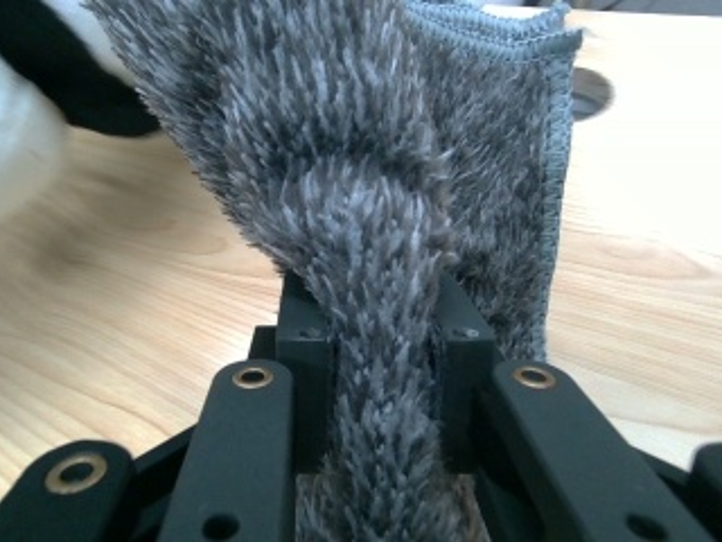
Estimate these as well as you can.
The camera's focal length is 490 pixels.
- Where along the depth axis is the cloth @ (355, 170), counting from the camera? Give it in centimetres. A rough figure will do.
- Maybe 7 centimetres.
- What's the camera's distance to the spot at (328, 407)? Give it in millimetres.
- That's 73 millimetres.
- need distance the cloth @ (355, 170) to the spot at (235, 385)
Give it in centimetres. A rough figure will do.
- roughly 3 centimetres
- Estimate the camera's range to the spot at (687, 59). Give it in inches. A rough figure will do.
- 11 inches from the camera.
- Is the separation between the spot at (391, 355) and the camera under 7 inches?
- Yes.
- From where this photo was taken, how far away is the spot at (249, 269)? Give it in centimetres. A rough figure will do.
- The depth is 25 centimetres.
